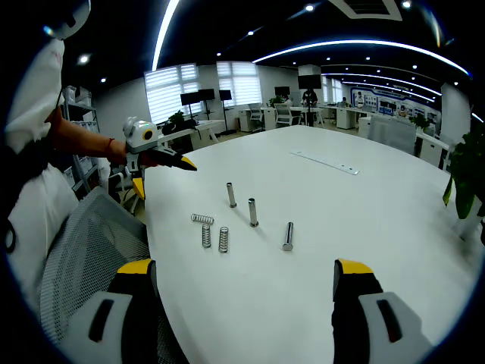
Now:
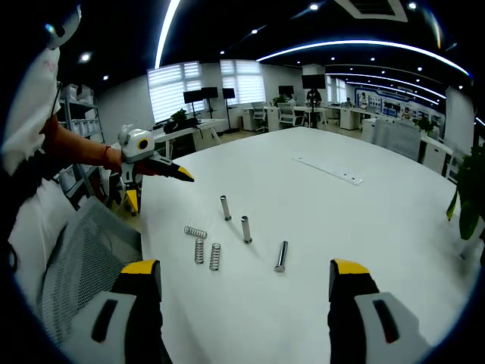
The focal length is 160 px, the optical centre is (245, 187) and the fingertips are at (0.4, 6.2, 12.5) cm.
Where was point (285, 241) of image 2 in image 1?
[290, 222]
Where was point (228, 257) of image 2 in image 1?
[235, 240]
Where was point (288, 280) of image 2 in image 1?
[295, 259]
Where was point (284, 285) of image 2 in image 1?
[291, 264]
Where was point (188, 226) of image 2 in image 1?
[194, 213]
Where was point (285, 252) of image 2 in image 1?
[291, 233]
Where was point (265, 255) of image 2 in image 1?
[272, 236]
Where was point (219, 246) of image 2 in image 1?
[227, 229]
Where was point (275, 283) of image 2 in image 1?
[282, 262]
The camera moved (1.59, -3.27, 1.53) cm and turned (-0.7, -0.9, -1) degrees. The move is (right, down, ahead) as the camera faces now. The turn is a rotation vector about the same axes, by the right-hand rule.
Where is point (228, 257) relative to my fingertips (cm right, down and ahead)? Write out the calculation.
Same point in image 1: (235, 240)
Lens distortion: too large to triangulate
Depth ≈ 26.4 cm
Right of the camera ≈ -3.0 cm
Down from the camera ≈ 12.4 cm
Offset = (right, down, depth) − fingertips = (-3.0, 12.4, 26.4) − (0.4, 6.2, 12.5) = (-3.4, 6.2, 13.9) cm
Would closing now pinch that exact spot? no
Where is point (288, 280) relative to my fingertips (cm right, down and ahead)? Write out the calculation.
Same point in image 1: (295, 259)
Lens distortion: too large to triangulate
Depth ≈ 21.1 cm
Right of the camera ≈ 6.6 cm
Down from the camera ≈ 14.3 cm
Offset = (right, down, depth) − fingertips = (6.6, 14.3, 21.1) − (0.4, 6.2, 12.5) = (6.2, 8.1, 8.6) cm
Would closing now pinch that exact spot? no
